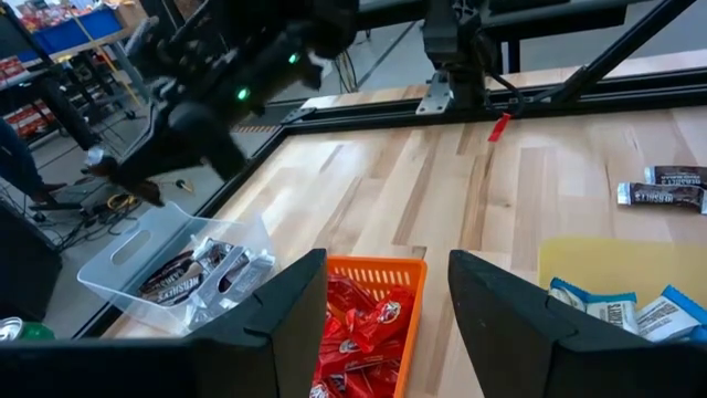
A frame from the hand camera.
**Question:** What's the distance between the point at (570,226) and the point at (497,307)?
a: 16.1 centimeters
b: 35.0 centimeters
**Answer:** b

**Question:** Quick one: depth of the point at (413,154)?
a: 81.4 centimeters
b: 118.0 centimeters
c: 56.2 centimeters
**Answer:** c

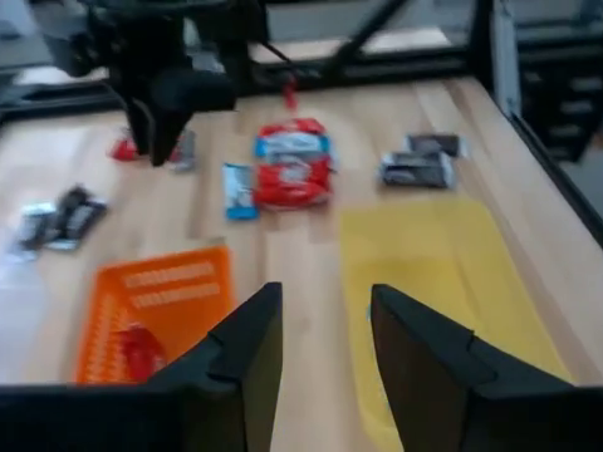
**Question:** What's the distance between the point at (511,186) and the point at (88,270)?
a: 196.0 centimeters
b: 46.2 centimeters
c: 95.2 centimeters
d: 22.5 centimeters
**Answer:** b

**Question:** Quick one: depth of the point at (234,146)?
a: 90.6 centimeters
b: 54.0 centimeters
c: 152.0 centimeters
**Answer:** b

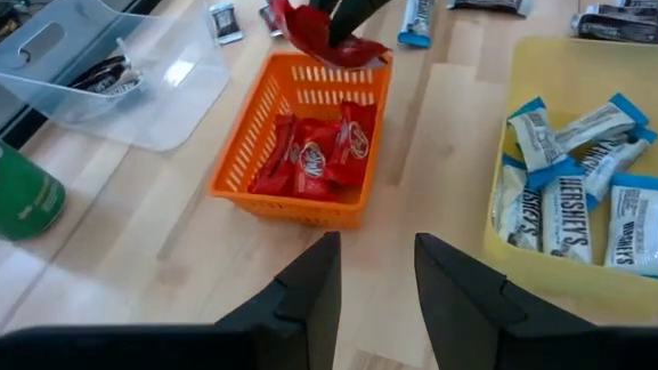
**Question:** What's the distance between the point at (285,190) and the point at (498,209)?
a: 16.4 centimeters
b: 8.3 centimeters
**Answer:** a

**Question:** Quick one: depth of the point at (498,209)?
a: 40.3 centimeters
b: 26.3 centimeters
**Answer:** b

